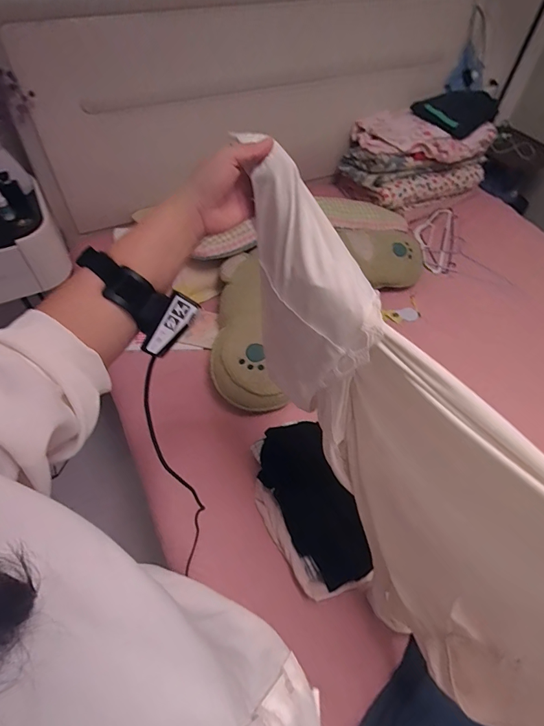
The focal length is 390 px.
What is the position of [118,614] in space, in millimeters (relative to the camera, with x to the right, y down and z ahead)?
(-86, 141, 220)

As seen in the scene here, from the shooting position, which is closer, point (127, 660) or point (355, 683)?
point (127, 660)

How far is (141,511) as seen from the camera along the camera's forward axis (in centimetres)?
77.7

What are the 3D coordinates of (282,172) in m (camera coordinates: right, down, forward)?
(0.011, -0.201, 0.415)

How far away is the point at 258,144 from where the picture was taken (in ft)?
1.351

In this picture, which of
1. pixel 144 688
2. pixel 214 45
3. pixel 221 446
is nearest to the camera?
pixel 144 688

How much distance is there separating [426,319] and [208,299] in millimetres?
829

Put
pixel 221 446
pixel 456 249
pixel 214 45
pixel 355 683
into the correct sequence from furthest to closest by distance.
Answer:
pixel 456 249
pixel 214 45
pixel 221 446
pixel 355 683

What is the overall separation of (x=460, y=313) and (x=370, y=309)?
3.970ft

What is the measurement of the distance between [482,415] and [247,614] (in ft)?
1.051

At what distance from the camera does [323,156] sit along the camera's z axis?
5.794 ft

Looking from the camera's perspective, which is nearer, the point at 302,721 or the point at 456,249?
the point at 302,721

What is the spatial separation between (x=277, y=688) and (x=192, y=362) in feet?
2.831

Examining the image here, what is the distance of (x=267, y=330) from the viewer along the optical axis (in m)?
0.568

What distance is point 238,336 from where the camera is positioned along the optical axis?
1071 mm

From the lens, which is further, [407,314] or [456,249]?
[456,249]

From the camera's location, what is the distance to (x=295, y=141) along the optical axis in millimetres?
1648

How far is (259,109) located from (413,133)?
0.563m

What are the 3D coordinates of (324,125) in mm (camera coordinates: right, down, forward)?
(225, -1012, 1672)

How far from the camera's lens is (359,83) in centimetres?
154.5

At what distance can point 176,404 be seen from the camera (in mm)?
1047

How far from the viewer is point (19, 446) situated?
0.882 feet

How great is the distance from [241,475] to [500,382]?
1.149 metres
